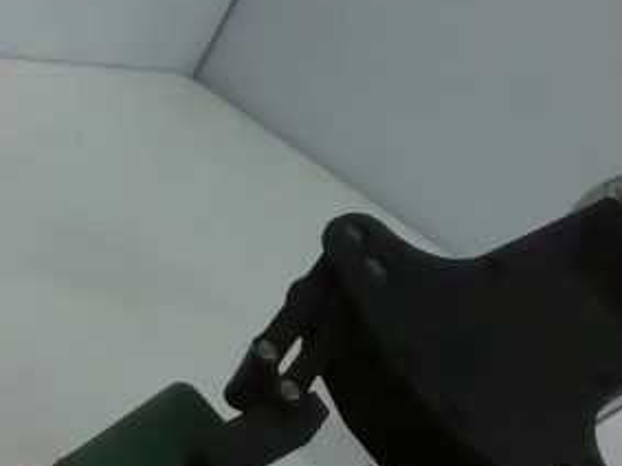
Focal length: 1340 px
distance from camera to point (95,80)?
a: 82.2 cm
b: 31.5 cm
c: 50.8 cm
a
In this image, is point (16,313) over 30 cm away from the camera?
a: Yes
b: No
a
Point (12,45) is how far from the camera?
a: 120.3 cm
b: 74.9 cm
b
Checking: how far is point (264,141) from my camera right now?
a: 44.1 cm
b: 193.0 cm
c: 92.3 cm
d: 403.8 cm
c
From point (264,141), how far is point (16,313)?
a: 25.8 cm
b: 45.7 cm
b
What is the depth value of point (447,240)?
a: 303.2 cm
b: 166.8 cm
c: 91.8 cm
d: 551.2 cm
c
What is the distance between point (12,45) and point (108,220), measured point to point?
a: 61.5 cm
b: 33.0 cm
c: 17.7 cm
c
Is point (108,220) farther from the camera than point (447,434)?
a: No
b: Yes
b
